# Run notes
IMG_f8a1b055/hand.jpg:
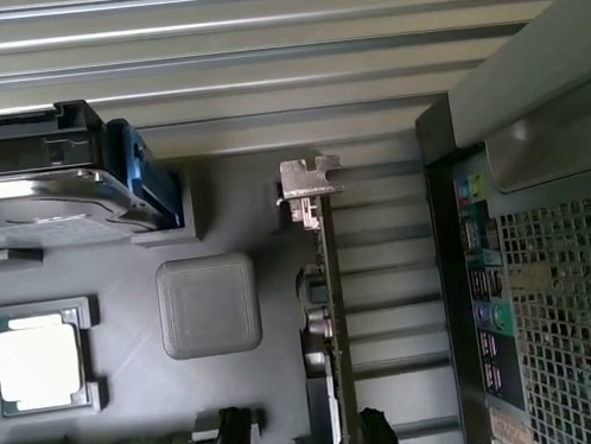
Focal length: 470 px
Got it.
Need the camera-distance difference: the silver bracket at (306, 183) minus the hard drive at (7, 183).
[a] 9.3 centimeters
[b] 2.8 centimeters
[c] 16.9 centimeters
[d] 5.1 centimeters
b
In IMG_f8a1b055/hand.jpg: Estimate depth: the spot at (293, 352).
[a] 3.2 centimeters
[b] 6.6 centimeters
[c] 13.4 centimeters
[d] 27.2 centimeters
d
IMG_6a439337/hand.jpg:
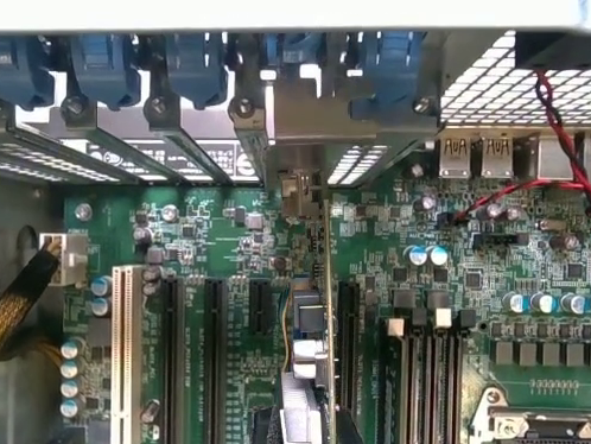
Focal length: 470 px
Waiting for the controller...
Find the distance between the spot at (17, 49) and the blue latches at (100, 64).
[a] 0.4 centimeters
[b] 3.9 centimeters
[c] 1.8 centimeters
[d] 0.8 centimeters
c
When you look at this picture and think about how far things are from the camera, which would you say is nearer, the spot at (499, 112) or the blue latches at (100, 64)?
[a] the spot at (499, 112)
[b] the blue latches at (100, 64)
b
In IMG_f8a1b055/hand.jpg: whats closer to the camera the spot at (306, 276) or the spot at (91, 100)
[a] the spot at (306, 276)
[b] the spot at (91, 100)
a
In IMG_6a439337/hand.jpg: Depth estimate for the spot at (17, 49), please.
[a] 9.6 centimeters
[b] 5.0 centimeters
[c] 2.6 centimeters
a
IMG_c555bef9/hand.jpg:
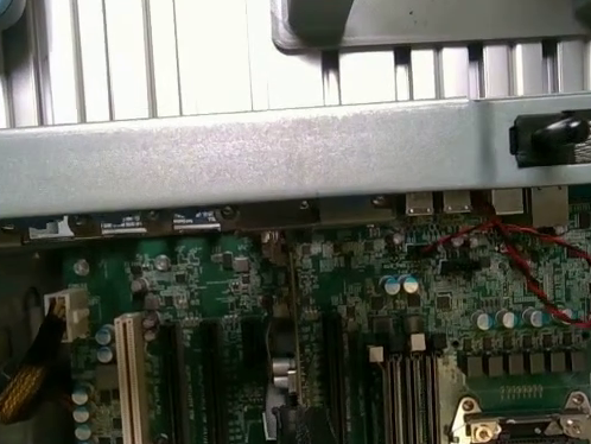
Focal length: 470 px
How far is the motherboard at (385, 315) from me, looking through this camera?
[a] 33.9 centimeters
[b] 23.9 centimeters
b
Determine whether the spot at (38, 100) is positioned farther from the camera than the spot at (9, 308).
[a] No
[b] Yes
b
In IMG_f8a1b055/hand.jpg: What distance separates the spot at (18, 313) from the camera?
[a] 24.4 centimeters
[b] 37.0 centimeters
a
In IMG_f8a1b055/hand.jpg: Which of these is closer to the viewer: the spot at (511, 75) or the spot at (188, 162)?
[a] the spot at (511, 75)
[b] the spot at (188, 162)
a
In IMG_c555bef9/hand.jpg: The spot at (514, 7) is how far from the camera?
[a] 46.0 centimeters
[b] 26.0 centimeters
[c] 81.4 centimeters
b
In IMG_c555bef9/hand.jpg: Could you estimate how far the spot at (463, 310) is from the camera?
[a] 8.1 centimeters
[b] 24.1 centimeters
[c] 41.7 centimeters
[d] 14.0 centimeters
b
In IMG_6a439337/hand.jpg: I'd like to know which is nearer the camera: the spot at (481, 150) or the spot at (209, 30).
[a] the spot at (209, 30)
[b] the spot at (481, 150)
a
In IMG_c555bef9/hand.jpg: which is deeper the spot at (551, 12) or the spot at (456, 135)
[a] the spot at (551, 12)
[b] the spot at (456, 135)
a
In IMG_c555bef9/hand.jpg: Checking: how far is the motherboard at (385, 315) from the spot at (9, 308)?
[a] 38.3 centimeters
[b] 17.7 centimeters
b
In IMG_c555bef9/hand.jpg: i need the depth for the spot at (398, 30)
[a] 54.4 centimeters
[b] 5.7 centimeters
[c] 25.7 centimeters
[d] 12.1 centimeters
c
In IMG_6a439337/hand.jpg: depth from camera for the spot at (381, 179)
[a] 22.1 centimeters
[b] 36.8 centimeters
a
